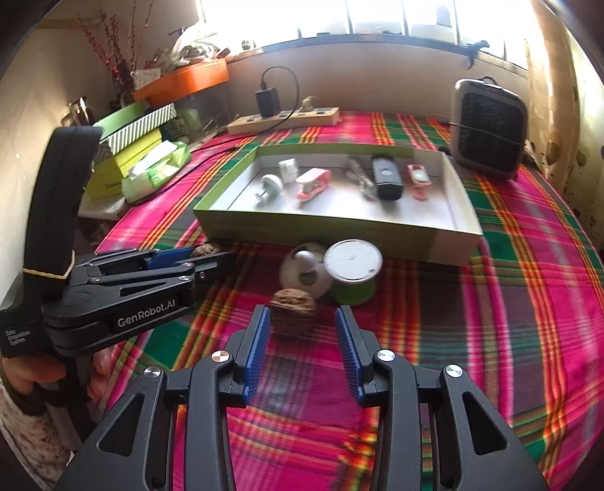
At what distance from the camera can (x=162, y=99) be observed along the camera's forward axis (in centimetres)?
43.1

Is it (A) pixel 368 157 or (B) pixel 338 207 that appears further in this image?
(A) pixel 368 157

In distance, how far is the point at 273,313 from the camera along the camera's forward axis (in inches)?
5.27

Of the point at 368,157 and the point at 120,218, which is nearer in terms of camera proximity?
the point at 368,157

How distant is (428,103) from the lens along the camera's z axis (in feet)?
1.400

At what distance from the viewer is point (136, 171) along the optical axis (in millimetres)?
306

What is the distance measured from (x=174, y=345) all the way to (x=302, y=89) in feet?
2.105

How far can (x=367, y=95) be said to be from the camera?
47.6 centimetres

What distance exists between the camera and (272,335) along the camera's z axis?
0.145 m

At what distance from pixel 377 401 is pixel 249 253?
0.524 ft

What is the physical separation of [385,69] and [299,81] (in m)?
0.232

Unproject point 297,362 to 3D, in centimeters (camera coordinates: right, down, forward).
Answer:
(-0.2, 6.6, 13.0)

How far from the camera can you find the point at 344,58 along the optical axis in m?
0.425

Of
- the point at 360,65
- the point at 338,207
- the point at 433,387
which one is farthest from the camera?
the point at 360,65

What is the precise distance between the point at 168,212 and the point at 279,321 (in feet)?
0.805

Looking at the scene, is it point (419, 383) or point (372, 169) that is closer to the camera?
point (419, 383)

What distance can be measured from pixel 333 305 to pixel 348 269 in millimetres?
33

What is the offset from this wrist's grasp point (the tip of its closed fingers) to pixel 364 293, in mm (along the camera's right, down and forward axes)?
(41, -10, 18)

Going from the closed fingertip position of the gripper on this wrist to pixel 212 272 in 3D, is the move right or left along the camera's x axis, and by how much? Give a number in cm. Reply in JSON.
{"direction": "left", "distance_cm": 6.2}

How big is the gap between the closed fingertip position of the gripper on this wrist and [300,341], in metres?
0.022

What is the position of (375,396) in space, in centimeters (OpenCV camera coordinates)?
(2.5, 4.8, 6.5)

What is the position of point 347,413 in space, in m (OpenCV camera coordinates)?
(0.026, 0.088, 0.104)

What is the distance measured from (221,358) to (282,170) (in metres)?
0.219

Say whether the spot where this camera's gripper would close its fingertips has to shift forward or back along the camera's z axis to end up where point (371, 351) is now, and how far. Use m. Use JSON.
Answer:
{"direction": "back", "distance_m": 0.048}

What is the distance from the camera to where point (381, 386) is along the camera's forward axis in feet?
0.219

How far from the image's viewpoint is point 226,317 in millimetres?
158

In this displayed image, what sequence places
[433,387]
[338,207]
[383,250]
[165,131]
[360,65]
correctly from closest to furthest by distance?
[433,387]
[383,250]
[338,207]
[360,65]
[165,131]
